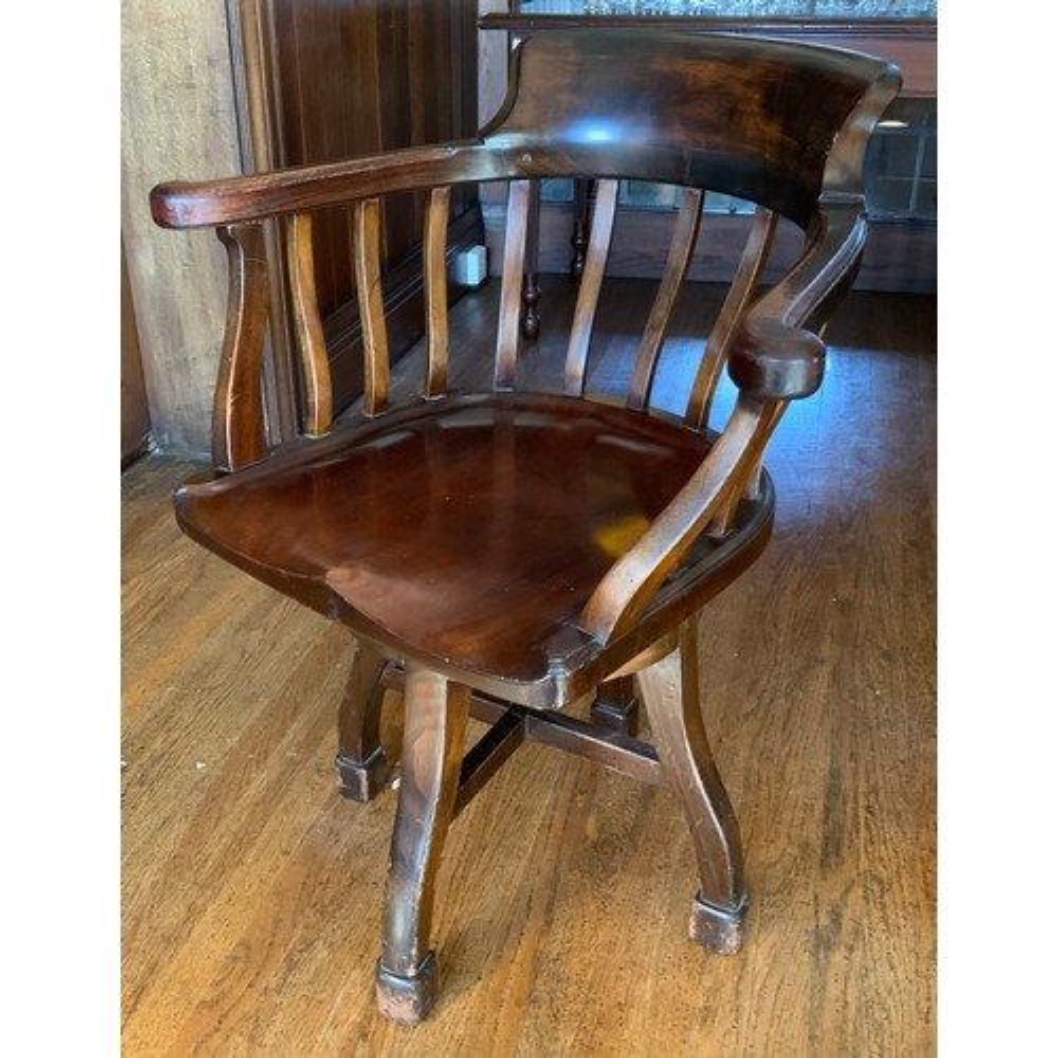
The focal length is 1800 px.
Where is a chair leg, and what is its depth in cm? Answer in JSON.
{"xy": [417, 838], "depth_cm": 146.5}
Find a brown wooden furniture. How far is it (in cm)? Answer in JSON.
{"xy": [542, 470], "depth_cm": 155.3}
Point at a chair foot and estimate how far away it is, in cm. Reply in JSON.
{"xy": [407, 991], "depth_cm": 151.1}
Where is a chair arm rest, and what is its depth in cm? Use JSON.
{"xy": [320, 183], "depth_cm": 147.9}
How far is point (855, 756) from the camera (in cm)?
184.6
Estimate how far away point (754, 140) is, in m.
1.555
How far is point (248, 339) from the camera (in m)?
1.489
